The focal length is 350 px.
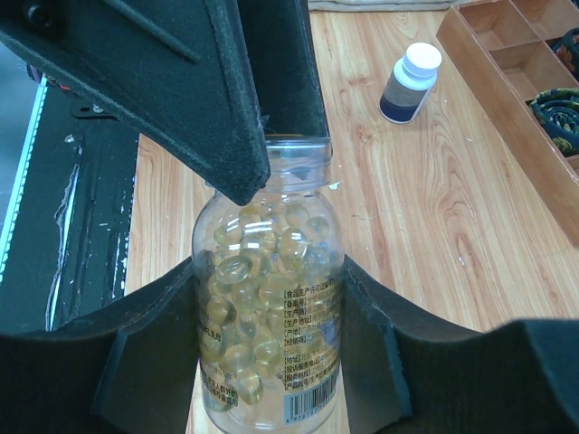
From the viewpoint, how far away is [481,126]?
45.3cm

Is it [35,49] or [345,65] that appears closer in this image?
[35,49]

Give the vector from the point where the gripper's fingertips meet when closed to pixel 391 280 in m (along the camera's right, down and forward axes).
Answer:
(0.115, 0.049, 0.215)

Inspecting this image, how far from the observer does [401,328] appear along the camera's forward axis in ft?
0.229

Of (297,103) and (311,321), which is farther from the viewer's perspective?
(297,103)

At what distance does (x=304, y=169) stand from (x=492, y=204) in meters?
0.379

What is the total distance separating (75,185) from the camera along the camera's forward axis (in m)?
0.384

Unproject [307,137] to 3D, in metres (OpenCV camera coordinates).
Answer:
(0.006, -0.024, 0.110)

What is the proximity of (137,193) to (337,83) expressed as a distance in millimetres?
289

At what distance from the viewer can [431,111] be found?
458mm

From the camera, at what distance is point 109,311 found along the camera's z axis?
0.277ft

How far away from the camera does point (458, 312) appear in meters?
0.354

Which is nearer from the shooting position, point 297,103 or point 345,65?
point 297,103

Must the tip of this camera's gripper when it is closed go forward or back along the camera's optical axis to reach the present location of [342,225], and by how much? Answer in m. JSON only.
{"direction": "forward", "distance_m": 0.237}

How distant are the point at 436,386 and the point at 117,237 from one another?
14.62 inches

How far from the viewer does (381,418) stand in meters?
0.076

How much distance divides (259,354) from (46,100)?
471 millimetres

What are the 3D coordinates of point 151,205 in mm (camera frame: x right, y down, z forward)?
(-147, -10, 382)

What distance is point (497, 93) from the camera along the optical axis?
43.7 centimetres

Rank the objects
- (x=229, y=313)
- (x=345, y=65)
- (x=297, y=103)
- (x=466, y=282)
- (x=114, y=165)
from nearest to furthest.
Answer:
(x=229, y=313) < (x=297, y=103) < (x=466, y=282) < (x=114, y=165) < (x=345, y=65)

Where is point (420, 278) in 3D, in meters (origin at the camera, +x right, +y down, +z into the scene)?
(0.139, 0.067, 0.366)

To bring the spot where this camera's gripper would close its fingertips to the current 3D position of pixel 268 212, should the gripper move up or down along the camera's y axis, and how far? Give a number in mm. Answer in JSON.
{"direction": "up", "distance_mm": 20}

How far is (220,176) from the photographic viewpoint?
0.086m

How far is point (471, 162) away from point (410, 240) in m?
0.139

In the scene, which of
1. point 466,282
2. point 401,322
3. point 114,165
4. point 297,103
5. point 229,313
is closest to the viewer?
point 401,322

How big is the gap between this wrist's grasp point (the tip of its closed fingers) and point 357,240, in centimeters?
24.5

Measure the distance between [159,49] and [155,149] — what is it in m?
0.354
